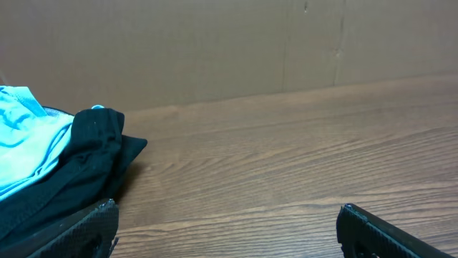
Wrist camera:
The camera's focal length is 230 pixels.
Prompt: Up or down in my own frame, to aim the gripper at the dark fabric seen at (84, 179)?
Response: down

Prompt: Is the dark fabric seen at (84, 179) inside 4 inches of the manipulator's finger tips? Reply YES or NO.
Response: NO

